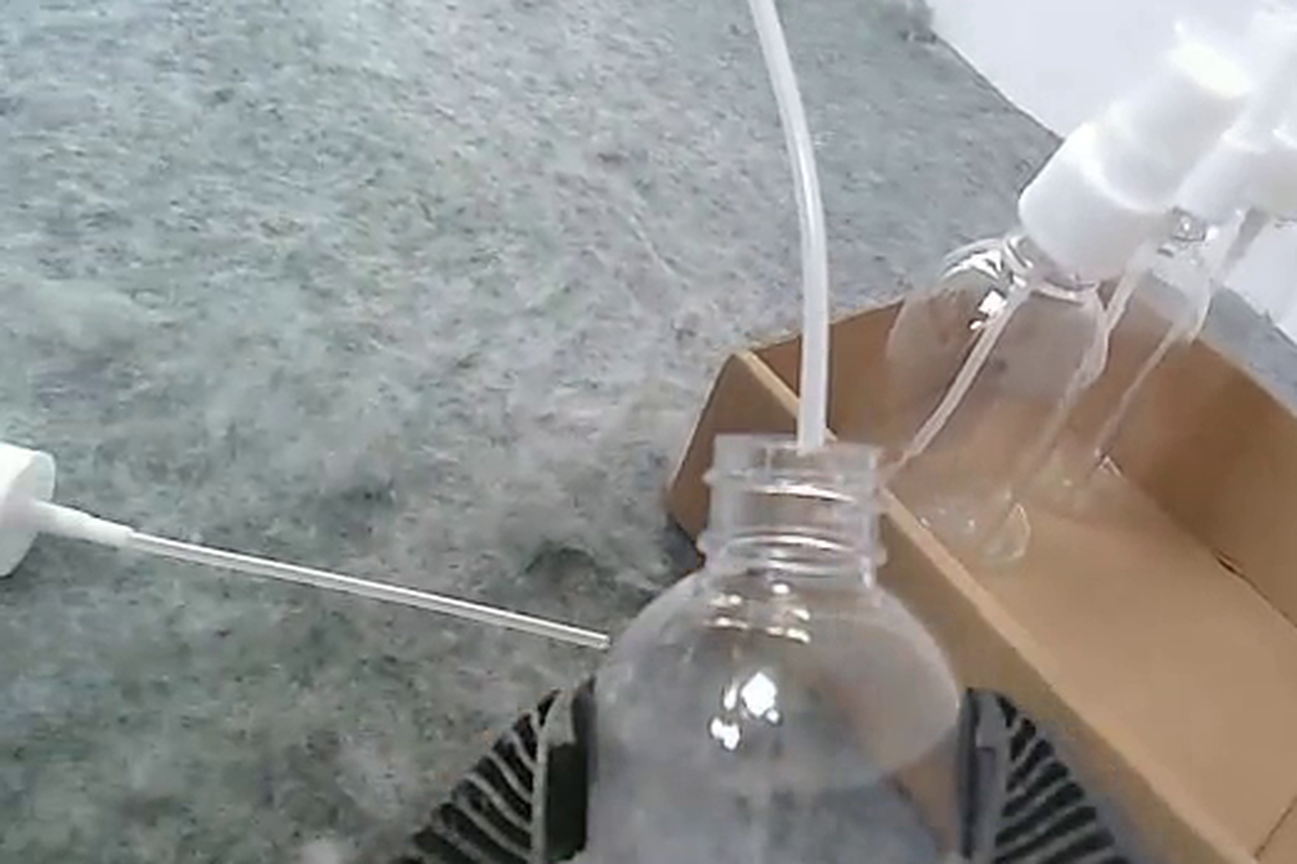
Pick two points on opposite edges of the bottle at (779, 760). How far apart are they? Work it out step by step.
Real size ≈ 3.8 cm
Endpoints: (596, 760), (954, 760)
Apparent size = 954 - 596 = 358 px
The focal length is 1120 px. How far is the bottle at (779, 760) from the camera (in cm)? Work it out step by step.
Depth = focal length · real size / apparent size = 1120 · 3.8 / 358 = 11.9 cm
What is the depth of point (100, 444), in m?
0.23
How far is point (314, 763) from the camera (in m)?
0.20
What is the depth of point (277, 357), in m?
0.26
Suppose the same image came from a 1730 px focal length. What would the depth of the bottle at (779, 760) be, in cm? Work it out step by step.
Depth = focal length · real size / apparent size = 1730 · 3.8 / 358 = 18.4 cm
